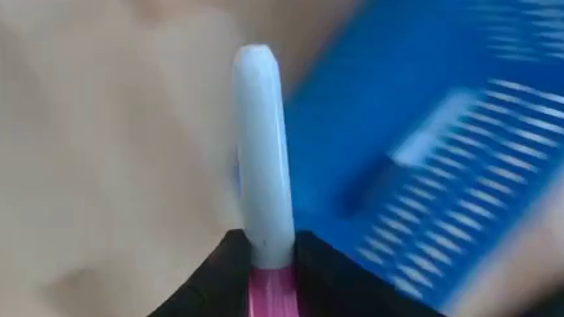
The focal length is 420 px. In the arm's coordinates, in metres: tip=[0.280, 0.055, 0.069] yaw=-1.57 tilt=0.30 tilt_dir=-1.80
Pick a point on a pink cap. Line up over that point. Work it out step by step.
Pink cap: pixel (273, 316)
Where the gripper would land: (200, 138)
Gap right in the picture ≈ -0.005 m (measured in the arm's xy plane; from this camera angle, the point appears right of the landing spot)
Gap up in the picture ≈ -0.010 m
Picture right, in the arm's axes = (cos(yaw), sin(yaw)) = (cos(-1.57), sin(-1.57)) = (0.001, -1.000)
Picture up, in the arm's axes = (-sin(yaw), cos(yaw)) = (1.000, 0.001)
Move = gap right · picture right + gap up · picture up = -0.005 · (0.001, -1.000) + (-0.010) · (1.000, 0.001) = (-0.010, 0.005) m
Target = tip + move = (0.280, 0.055) + (-0.010, 0.005) = (0.270, 0.060) m
Distance to move = √((-0.010)² + 0.005²) = 0.011 m
Lined up before moving (within 0.02 m)? 0.011 < 0.02, so yes
